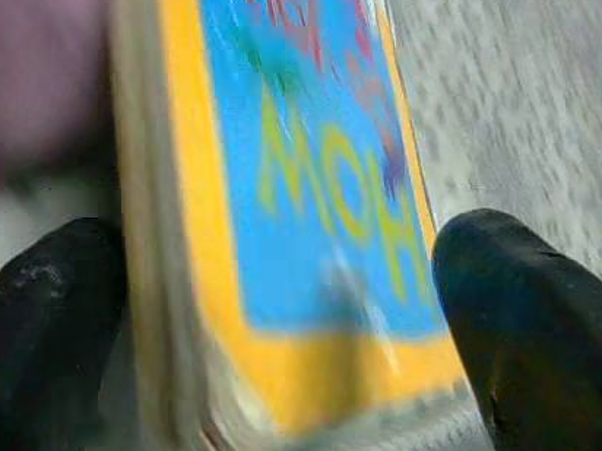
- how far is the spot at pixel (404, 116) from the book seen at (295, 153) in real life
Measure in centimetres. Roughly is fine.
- About 7 cm apart.
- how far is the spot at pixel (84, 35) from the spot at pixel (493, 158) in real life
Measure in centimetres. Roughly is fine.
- About 22 cm apart.
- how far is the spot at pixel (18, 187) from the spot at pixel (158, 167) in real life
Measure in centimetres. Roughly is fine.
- About 3 cm apart.
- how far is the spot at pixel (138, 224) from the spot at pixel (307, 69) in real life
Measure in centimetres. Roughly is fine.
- About 6 cm apart.
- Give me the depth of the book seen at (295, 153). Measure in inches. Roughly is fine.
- Approximately 5 in.
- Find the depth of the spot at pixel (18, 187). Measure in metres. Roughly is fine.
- 0.10 m, roughly.
